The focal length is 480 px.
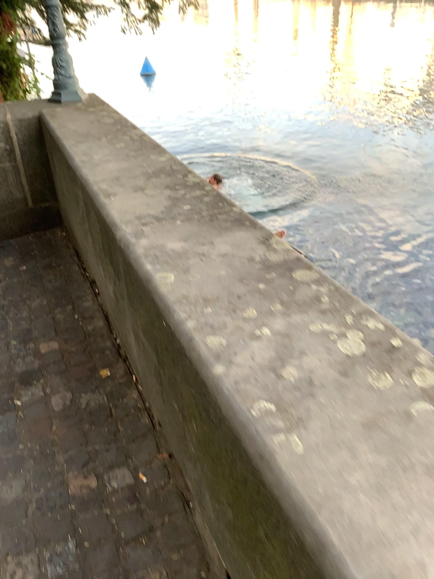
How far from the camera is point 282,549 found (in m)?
0.79

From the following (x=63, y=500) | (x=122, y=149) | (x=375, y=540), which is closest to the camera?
(x=375, y=540)

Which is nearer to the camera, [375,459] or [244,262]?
[375,459]

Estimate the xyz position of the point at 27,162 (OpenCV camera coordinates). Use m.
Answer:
(-1.23, -0.81, 3.13)

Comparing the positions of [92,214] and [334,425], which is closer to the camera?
[334,425]

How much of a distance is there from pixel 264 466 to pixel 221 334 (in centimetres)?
34

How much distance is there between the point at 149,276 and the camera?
4.25 feet

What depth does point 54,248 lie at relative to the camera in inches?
124

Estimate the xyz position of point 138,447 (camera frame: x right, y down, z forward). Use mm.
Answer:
(-283, 565, 1711)

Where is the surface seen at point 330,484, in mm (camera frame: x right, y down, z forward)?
(171, 299, 740)

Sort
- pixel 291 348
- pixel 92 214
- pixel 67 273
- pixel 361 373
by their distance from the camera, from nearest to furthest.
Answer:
pixel 361 373 < pixel 291 348 < pixel 92 214 < pixel 67 273

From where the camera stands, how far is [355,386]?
917 millimetres

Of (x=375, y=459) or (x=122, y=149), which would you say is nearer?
(x=375, y=459)

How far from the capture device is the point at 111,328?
2.33m

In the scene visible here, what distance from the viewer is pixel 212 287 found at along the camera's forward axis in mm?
1228

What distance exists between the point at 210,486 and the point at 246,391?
1.24 feet

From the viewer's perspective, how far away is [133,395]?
1.92 metres

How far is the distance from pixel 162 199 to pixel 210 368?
0.91 m

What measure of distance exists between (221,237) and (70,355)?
1.09m

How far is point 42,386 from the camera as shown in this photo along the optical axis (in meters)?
2.01

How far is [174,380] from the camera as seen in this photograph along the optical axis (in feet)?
4.00

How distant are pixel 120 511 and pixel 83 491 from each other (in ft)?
0.51

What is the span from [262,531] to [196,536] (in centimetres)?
65
